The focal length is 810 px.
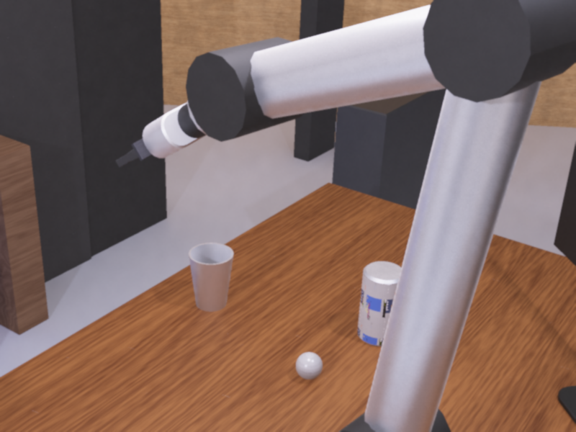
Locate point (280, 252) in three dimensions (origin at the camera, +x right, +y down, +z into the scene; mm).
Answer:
(-14, 69, 1536)

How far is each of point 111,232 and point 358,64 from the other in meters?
2.314

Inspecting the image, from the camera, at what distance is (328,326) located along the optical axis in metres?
1.320

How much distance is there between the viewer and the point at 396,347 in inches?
30.91

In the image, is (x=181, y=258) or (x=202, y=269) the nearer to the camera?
(x=202, y=269)

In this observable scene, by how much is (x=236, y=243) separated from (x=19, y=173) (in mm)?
959

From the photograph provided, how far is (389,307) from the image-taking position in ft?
4.067

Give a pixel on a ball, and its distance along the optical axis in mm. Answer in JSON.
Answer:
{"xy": [309, 366], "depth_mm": 1171}

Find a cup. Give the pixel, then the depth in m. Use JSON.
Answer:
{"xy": [211, 274], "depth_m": 1.303}

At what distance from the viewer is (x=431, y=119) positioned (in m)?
2.314

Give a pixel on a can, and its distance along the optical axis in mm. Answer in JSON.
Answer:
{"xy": [376, 300], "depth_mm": 1235}

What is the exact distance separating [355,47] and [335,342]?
26.28 inches

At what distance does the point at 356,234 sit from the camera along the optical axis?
5.298 feet

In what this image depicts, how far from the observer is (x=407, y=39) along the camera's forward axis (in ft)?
2.197

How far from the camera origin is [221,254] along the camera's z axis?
53.44 inches

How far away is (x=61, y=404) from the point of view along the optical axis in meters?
1.122

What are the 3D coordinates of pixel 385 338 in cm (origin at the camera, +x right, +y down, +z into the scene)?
(9.7, 12.2, 80.4)

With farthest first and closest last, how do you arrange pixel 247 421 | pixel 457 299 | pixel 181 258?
pixel 181 258, pixel 247 421, pixel 457 299

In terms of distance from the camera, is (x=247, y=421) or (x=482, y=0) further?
(x=247, y=421)

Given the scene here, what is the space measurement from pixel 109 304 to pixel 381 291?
1.556 meters
